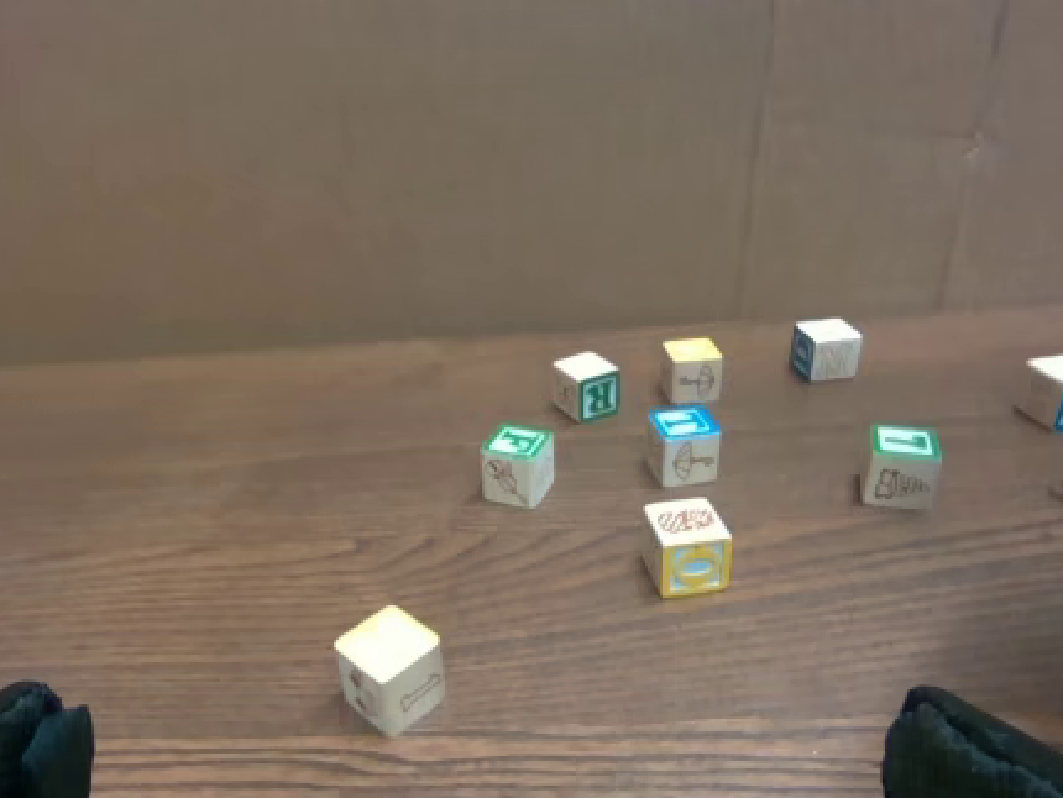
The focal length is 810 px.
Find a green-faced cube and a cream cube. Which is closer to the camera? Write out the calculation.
Green-faced cube: at (906, 445), depth ≈ 38.5 cm
Cream cube: at (389, 651), depth ≈ 29.6 cm
Depths: 29.6 < 38.5
Answer: cream cube
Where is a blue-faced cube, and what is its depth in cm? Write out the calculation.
Pixel: (686, 431)
Edges: (646, 447), (720, 447)
Apparent size = 720 - 646 = 74 px
Physical size ≈ 3.8 cm
Distance from the camera = focal length · physical size / apparent size = 810 · 3.8 / 74 = 41.6 cm
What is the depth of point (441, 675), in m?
0.307
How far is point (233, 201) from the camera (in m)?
0.604
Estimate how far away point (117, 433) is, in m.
0.535
